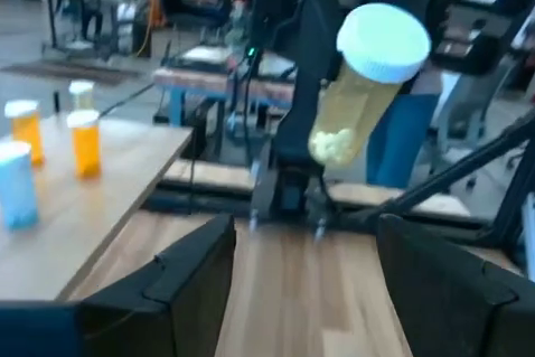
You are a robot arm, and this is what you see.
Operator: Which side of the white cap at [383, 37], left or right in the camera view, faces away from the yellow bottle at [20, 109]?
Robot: right
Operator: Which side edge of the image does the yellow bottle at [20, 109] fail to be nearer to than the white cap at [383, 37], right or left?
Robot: right
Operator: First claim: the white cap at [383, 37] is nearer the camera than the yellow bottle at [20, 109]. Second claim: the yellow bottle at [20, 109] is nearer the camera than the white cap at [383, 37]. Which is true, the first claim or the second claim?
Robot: the first claim
